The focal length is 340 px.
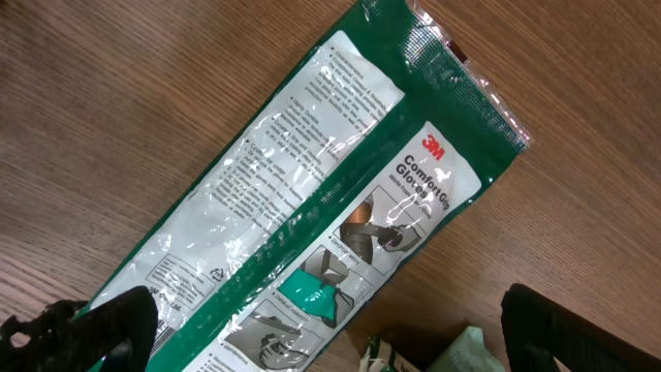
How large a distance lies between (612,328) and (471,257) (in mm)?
151

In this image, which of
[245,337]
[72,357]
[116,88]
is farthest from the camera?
[245,337]

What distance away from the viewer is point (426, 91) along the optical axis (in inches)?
7.81

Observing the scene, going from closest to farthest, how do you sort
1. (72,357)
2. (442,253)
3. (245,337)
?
(72,357) → (245,337) → (442,253)

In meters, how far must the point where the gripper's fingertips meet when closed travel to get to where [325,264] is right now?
0.105

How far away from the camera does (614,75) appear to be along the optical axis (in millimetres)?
223

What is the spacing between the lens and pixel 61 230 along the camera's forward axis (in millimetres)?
192

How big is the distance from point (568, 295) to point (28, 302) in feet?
1.214

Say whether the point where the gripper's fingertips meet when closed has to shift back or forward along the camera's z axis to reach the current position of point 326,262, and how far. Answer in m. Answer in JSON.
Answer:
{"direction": "forward", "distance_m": 0.104}

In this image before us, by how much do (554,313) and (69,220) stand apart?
233 mm

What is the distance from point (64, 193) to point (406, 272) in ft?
0.705

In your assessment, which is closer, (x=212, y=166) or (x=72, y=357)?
(x=72, y=357)

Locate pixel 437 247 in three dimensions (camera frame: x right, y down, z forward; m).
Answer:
(0.072, 0.042, 0.231)

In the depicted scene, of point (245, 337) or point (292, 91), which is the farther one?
point (245, 337)

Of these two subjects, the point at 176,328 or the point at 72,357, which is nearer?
the point at 72,357

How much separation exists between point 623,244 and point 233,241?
0.288 m

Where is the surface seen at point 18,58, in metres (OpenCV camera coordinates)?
(-0.161, -0.066, 0.171)

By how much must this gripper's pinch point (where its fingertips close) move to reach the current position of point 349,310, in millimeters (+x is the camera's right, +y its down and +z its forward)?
(12, 45, 119)

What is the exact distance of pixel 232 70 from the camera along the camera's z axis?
188 millimetres

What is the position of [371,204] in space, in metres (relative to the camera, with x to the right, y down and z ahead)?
(0.023, 0.010, 0.196)

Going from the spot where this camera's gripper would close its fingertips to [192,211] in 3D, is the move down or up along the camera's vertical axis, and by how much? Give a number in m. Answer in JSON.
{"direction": "up", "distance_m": 0.020}

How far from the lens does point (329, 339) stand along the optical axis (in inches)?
8.56

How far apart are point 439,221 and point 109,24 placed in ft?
0.714

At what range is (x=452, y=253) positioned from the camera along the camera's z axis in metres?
0.234

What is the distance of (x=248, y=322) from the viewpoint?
0.203 meters

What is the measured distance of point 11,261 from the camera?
0.191 m

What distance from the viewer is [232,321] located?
0.663ft
